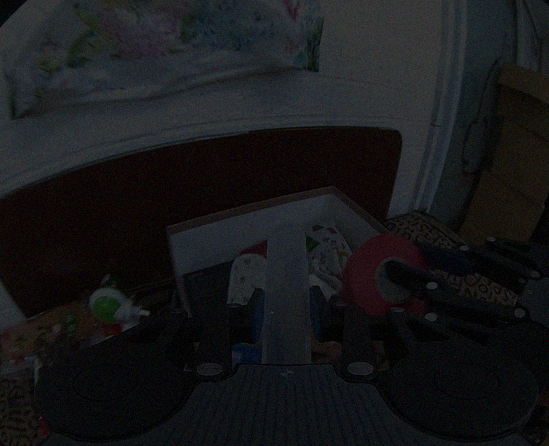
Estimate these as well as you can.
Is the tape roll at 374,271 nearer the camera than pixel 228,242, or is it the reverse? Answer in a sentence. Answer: That's the tape roll at 374,271.
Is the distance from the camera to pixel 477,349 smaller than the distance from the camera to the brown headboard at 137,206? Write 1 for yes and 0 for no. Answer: 1
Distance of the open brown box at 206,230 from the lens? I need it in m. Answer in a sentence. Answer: I'd estimate 0.390 m.
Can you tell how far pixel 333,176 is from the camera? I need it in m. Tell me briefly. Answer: Somewhere near 0.476 m.
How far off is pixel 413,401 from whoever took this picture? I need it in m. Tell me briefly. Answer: Around 0.043 m.
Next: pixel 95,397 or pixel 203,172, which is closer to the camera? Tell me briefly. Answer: Looks like pixel 95,397.
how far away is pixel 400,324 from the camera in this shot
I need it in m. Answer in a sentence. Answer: I'd estimate 0.082 m.
